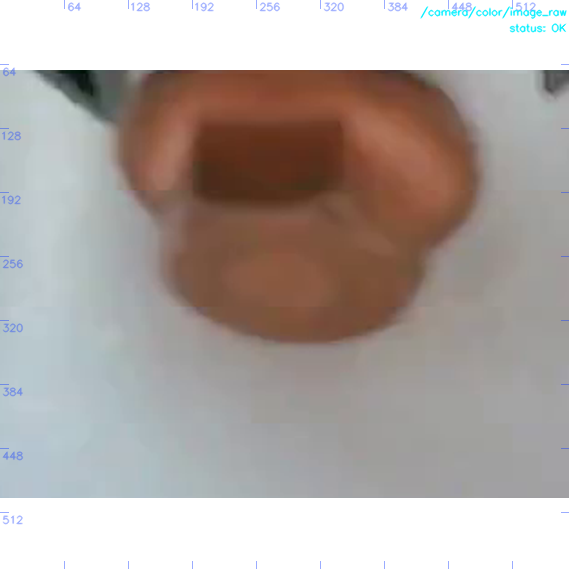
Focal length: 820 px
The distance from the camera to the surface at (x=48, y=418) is 13 centimeters.
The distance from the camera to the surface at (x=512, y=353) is 12 centimeters.
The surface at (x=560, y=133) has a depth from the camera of 10 centimeters.
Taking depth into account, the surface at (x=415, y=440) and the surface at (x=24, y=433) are 6 centimeters apart.
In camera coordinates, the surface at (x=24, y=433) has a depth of 13 centimeters.
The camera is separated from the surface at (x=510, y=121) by 10 centimeters.
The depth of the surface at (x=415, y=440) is 13 centimeters.
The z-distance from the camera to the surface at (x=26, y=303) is 12 centimeters.
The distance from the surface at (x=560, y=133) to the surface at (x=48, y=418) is 9 centimeters.
